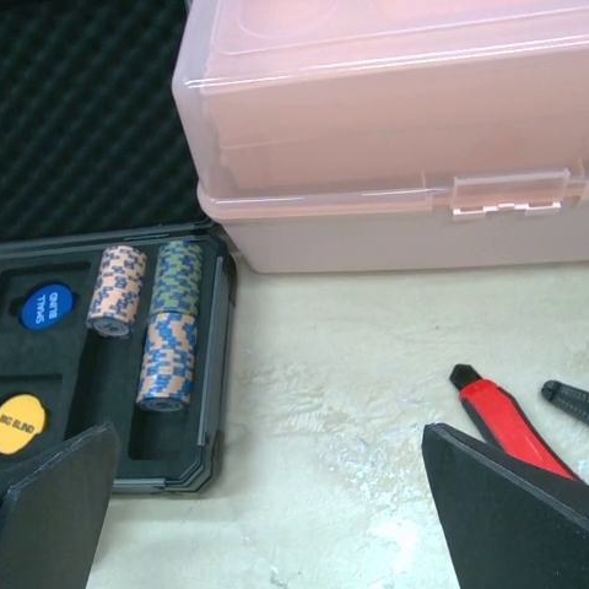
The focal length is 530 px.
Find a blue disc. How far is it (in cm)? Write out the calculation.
Position in the image: (49, 303)
Edges: (24, 325), (66, 288)
Span in the image = √((66 − 24)² + (325 − 288)²) = 56 px
Real span ≈ 4.9 cm
Depth = focal length × real span ÷ span in the image = 530 × 4.9 ÷ 56 = 46.4 cm
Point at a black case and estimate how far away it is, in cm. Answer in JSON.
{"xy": [6, 92], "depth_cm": 46.4}
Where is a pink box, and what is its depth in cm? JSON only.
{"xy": [426, 134], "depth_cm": 32.9}
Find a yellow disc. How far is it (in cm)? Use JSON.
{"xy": [17, 423], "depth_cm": 42.5}
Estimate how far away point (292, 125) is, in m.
0.332
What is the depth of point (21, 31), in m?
0.441
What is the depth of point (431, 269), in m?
0.462
